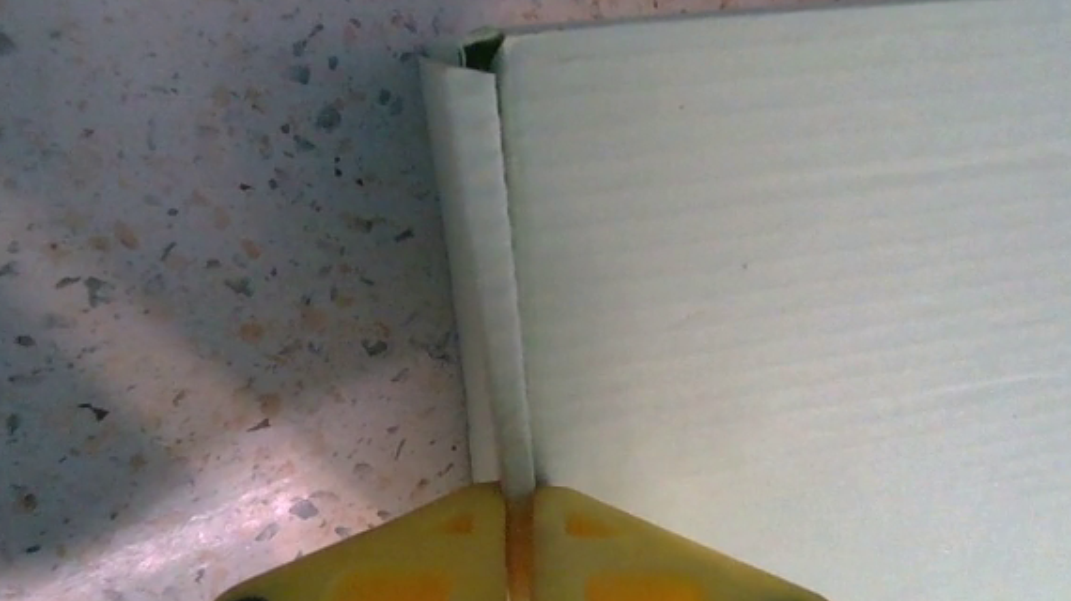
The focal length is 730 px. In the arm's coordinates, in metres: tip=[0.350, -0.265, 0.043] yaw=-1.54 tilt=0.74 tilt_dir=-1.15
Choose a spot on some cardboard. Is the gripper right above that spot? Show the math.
Cardboard: at (782, 260)
Going straight down, the gripper lands at: (390, 439)
Offset right in the picture ≈ 0.027 m
Offset up in the picture ≈ 0.034 m
Picture right, in the arm's axes = (cos(yaw), sin(yaw)) = (cos(-1.54), sin(-1.54)) = (0.031, -1.000)
Picture up, in the arm's axes = (-sin(yaw), cos(yaw)) = (1.000, 0.031)
Move = offset right × picture right + offset up × picture up = 0.027 × (0.031, -1.000) + 0.034 × (1.000, 0.031) = (0.035, -0.026) m
New position = tip + move = (0.350, -0.265) + (0.035, -0.026) = (0.385, -0.291) m
Distance to move = √(0.035² + (-0.026)²) = 0.044 m
Lined up (within 0.02 m)? 0.044 ≥ 0.02, so no
